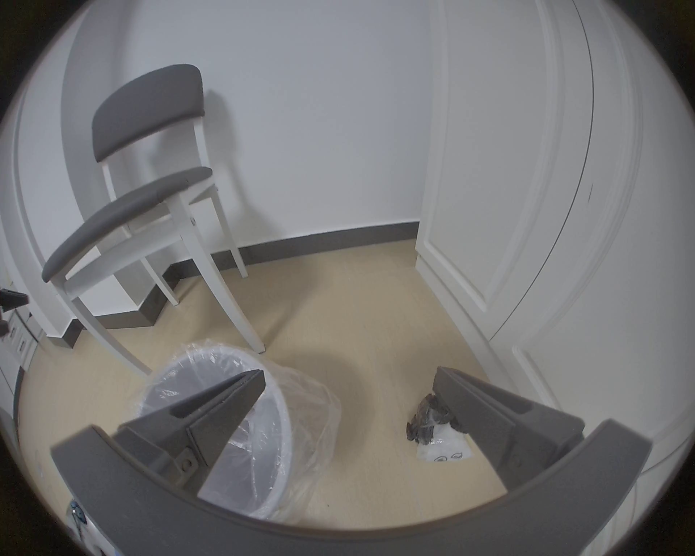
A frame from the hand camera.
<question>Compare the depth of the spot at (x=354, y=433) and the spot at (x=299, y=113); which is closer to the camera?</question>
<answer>the spot at (x=354, y=433)</answer>
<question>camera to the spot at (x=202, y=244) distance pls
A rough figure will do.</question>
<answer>about 265 millimeters</answer>
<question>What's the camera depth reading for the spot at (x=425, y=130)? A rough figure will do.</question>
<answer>about 566 millimeters</answer>
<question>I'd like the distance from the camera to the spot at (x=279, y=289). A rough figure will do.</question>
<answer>about 656 millimeters</answer>
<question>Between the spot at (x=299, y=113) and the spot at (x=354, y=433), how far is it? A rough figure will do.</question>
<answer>about 880 millimeters</answer>
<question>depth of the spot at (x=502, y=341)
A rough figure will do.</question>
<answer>about 312 millimeters</answer>
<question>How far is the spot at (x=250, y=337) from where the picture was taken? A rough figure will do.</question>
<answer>about 415 millimeters</answer>
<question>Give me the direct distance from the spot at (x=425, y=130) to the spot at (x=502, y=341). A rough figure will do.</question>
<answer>about 741 millimeters</answer>
